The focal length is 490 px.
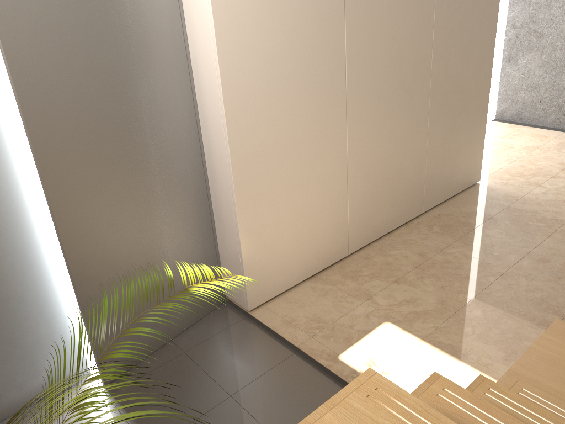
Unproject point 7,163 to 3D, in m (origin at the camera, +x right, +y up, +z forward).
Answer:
(-1.05, 0.18, 1.86)

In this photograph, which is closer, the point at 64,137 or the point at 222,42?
the point at 64,137

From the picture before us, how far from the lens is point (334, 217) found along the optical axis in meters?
2.90

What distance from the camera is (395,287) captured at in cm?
277

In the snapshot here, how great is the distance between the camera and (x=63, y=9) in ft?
5.75

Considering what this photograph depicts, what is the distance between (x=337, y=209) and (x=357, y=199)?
0.58ft

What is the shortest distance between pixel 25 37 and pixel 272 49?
1.03m

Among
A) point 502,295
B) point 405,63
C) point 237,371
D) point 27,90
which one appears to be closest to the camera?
point 27,90

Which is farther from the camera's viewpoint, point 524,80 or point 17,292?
point 524,80

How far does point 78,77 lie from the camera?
1.85m

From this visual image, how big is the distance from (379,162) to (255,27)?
1249mm

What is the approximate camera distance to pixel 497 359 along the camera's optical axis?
2210 mm

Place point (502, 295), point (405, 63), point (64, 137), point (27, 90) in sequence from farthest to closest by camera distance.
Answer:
point (405, 63), point (502, 295), point (64, 137), point (27, 90)

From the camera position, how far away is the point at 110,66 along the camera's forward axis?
1.94m

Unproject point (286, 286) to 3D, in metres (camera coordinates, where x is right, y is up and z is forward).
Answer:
(0.02, -0.42, 2.79)

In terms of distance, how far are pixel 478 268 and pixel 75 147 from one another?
227 centimetres

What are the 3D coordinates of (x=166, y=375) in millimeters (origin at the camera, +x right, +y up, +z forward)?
(-549, -773, 2311)

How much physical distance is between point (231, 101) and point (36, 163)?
841 mm

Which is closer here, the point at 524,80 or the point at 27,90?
the point at 27,90

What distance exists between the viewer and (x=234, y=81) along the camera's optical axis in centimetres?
217

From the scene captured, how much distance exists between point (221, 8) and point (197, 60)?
27cm

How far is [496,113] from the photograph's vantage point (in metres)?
5.58

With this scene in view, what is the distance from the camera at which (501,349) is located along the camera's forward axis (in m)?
2.27
